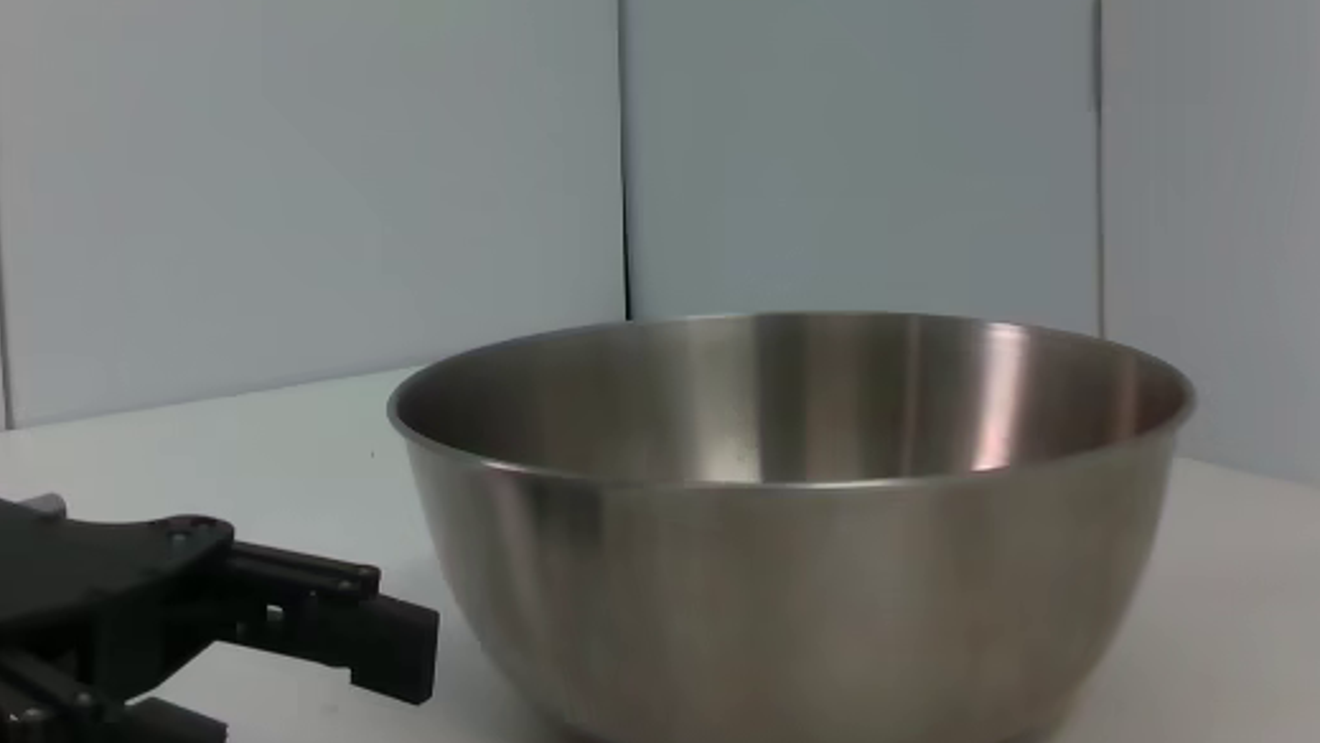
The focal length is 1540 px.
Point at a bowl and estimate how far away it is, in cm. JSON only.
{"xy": [807, 548], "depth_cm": 33.3}
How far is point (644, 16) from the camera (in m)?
0.99
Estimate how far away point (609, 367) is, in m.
0.51
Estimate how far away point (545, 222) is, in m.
0.99
